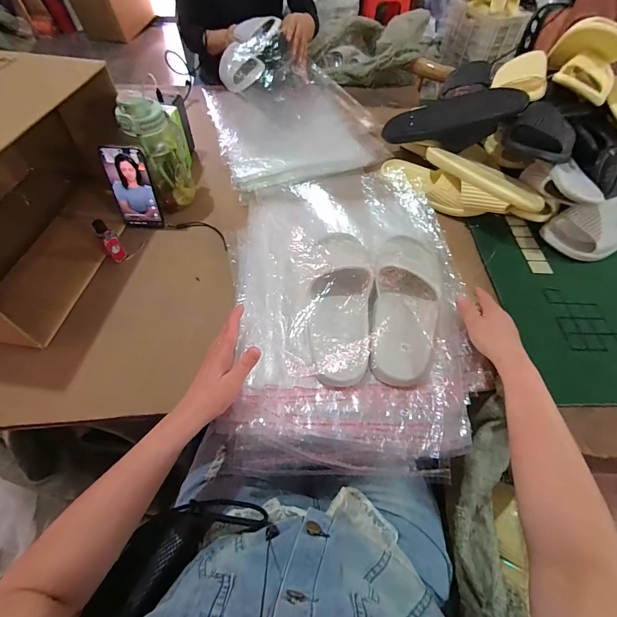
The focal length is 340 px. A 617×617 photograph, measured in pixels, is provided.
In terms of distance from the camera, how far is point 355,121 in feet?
2.70

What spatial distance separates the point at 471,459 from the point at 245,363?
15.47 inches

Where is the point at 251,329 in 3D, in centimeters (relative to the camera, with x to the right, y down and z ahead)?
(-8.6, 2.8, 52.5)

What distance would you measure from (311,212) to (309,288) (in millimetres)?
197

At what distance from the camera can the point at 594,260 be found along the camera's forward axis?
626mm

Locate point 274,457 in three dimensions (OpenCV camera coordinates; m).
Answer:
(-0.046, 0.200, 0.488)

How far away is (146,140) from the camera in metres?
0.56

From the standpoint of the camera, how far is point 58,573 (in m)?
0.34

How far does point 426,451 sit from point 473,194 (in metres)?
0.47

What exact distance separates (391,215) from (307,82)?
50.0cm

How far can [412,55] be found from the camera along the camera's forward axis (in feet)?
3.15

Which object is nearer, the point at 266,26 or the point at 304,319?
the point at 304,319

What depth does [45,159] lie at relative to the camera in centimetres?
67.9

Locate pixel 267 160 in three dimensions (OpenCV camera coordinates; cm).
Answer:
(-8.9, -33.4, 72.6)

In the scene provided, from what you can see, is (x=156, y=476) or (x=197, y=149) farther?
(x=197, y=149)

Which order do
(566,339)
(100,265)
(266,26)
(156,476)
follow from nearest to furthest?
(156,476), (566,339), (100,265), (266,26)

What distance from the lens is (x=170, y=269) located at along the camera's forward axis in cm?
59.9

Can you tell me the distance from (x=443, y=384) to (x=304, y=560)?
0.27 metres

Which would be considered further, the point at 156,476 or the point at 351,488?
the point at 351,488

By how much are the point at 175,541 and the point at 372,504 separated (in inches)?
10.46

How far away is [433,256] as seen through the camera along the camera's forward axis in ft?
1.90

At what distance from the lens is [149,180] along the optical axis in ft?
1.93

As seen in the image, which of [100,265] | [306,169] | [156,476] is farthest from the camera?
[306,169]
